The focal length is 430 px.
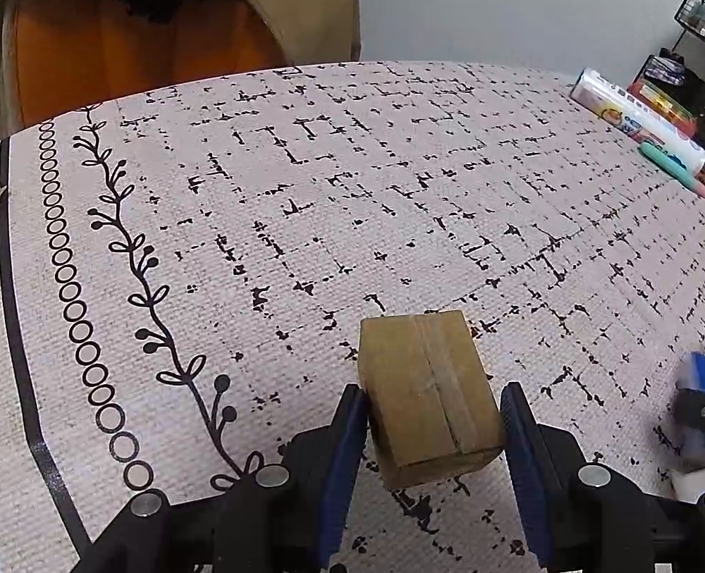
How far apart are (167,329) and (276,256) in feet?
0.202

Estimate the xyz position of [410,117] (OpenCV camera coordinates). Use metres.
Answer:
(0.041, -0.130, 0.313)

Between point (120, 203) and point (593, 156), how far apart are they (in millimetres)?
404

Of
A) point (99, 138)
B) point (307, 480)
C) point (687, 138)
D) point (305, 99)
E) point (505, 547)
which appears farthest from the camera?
point (687, 138)

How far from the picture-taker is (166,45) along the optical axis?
52.1cm

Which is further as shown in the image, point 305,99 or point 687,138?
point 687,138

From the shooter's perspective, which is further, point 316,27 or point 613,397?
point 316,27

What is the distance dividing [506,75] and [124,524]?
1.758 feet

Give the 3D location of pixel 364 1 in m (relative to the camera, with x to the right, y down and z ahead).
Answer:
(0.001, -1.102, 1.429)

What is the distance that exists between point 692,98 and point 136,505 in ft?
3.102

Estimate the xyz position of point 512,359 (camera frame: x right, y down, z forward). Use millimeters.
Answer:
(75, 34, 192)

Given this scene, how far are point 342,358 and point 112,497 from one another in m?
0.106

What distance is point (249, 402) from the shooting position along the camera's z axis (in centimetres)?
15.3

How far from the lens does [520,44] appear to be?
39.75 inches

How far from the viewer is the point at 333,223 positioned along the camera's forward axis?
0.719 feet

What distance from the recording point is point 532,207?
27.6 centimetres

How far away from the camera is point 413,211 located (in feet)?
0.783

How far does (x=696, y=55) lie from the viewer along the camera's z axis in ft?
2.057

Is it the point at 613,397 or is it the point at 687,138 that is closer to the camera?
the point at 613,397

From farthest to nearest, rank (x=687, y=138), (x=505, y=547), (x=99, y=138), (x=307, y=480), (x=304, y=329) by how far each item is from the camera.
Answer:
1. (x=687, y=138)
2. (x=99, y=138)
3. (x=304, y=329)
4. (x=505, y=547)
5. (x=307, y=480)

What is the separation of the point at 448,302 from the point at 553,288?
7.3 centimetres

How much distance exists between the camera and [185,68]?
0.554 meters

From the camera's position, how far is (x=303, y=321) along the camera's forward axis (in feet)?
0.589
